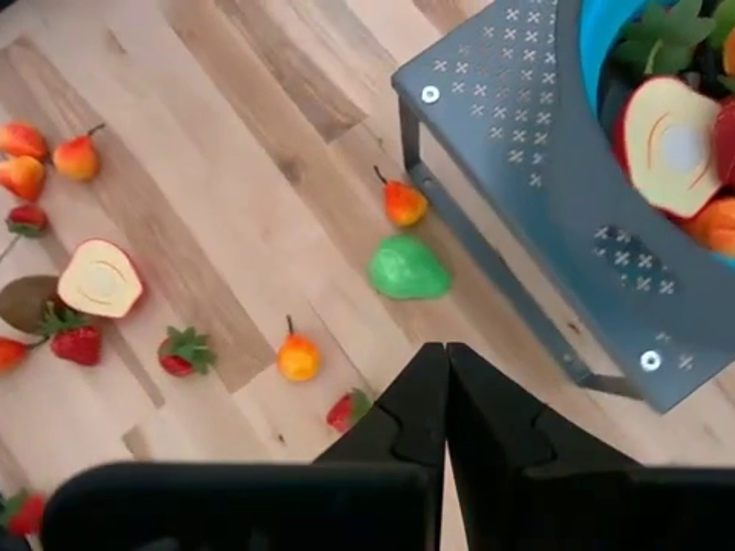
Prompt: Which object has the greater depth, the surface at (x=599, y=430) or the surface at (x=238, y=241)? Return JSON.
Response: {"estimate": "surface at (x=238, y=241)"}

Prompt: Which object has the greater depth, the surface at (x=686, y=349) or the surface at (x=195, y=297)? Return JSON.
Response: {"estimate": "surface at (x=195, y=297)"}

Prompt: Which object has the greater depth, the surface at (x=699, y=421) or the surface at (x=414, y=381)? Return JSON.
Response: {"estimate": "surface at (x=699, y=421)"}

